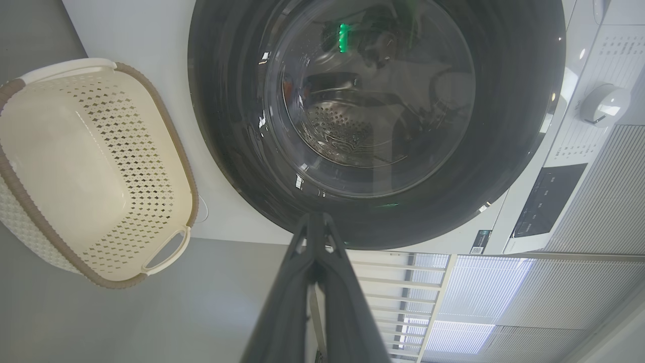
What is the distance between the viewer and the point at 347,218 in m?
0.411

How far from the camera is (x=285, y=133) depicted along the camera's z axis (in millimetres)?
387
